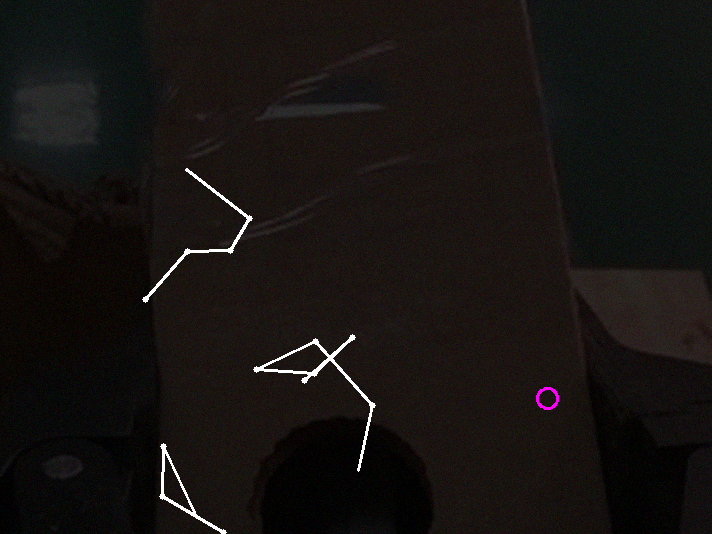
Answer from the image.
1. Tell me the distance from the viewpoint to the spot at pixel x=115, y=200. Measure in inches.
15.7 inches
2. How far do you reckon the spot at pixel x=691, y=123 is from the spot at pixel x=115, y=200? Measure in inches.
61.3 inches
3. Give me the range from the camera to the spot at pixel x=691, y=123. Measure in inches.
72.0 inches
